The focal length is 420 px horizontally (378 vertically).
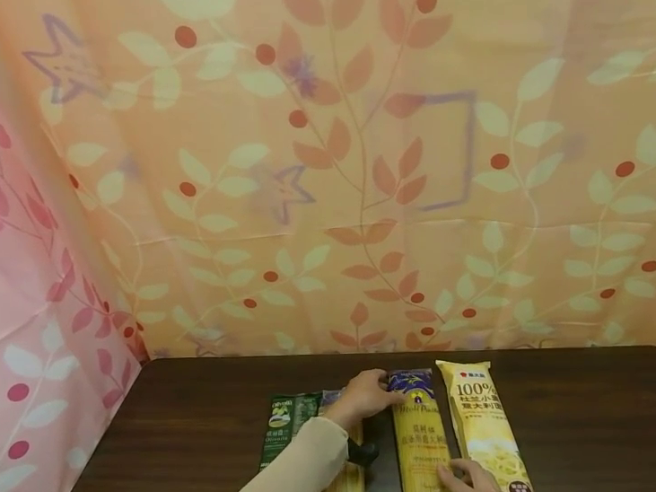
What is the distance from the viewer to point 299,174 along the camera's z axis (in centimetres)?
60.4

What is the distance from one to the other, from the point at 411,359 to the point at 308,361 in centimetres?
23.4

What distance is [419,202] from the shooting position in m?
0.62

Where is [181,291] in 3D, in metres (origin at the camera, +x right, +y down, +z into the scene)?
(-0.253, 0.087, 0.733)

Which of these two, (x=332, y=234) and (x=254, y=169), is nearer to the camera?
(x=254, y=169)

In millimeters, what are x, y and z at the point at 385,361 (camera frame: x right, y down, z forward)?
(128, 287, 920)

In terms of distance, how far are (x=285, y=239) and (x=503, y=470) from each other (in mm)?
479

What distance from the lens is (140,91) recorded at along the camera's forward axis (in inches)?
21.57

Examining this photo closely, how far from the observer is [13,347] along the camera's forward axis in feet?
1.73

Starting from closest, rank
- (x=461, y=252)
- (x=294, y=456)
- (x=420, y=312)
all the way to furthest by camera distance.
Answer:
(x=294, y=456) → (x=461, y=252) → (x=420, y=312)

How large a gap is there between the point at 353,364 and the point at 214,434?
327 mm

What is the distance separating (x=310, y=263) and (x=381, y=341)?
243mm

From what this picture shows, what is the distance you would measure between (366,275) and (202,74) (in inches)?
15.74

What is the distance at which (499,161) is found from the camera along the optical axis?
57.3cm

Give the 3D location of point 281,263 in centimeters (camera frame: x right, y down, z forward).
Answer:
(-7.6, 3.2, 69.0)

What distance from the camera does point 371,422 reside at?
65.1cm

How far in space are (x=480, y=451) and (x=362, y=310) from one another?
1.009 feet

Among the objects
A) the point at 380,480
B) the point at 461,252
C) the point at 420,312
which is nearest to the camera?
the point at 380,480

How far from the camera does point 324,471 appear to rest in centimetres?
48.5

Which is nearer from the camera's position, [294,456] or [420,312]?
[294,456]

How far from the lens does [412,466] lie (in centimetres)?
56.3

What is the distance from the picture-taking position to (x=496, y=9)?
1.571 ft

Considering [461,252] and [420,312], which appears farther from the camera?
[420,312]
